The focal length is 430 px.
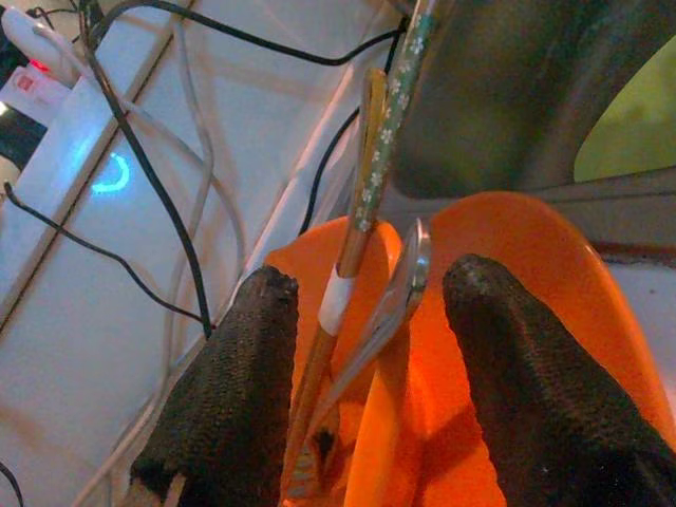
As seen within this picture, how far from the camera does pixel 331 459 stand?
0.211m

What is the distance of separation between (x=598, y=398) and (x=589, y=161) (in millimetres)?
391

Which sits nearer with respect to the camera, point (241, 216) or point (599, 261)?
point (599, 261)

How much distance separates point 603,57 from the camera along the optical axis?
435 millimetres

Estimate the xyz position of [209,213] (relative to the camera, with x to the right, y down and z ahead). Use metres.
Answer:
(-0.125, -0.041, 0.408)

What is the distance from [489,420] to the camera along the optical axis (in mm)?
77

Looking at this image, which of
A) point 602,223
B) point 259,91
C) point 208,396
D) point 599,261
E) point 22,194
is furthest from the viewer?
point 259,91

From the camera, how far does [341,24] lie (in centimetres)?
44.8

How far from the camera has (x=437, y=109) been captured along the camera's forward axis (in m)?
0.391

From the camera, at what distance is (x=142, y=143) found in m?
0.374

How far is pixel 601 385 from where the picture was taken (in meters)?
0.063

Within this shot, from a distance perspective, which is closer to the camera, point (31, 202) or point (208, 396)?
point (208, 396)

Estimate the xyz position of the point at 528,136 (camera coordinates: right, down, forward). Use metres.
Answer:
(0.186, -0.120, 0.423)

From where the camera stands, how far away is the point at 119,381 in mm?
392

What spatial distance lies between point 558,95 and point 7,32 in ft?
1.665

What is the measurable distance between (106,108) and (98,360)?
22.0 cm

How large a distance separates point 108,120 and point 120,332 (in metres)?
0.185
